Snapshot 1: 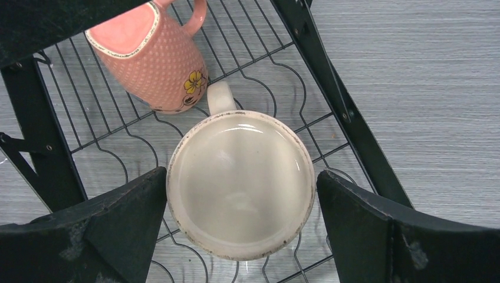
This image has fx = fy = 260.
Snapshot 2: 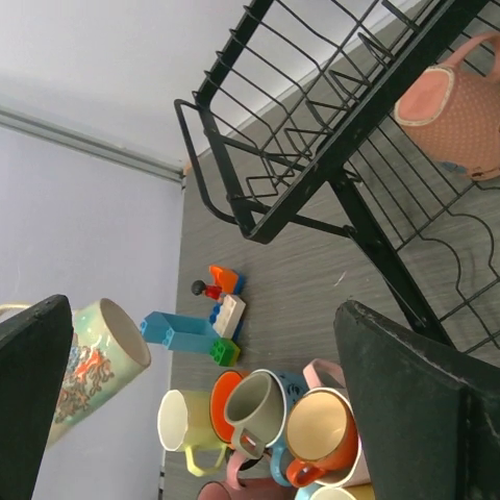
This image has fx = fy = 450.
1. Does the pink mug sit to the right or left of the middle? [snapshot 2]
right
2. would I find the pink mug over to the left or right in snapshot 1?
left
